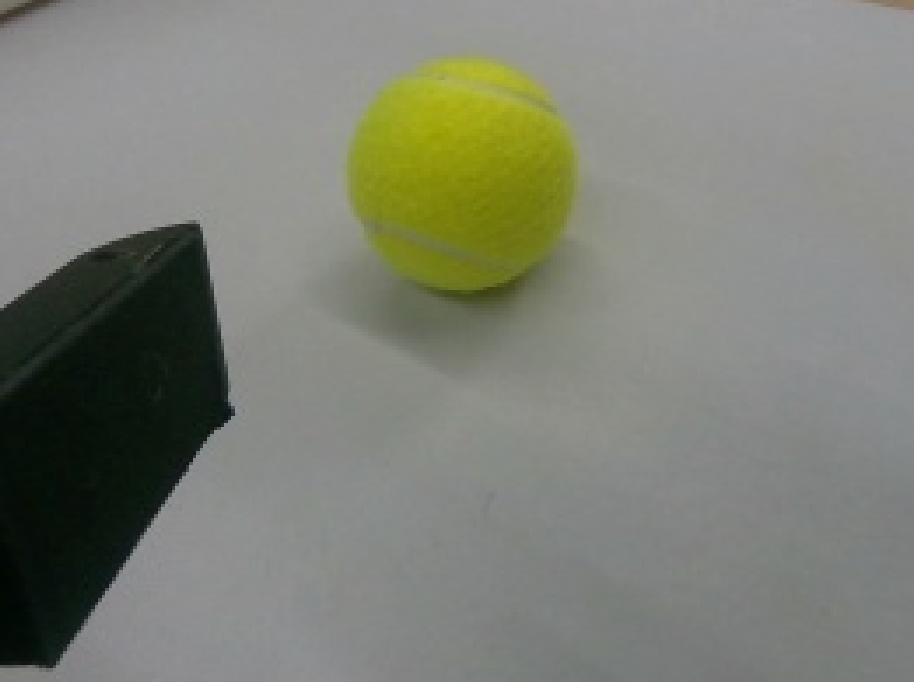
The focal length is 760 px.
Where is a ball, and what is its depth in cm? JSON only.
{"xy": [460, 173], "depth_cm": 19.6}
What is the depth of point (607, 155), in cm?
29.2
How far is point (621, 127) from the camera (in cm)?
30.7
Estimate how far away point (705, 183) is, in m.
0.278
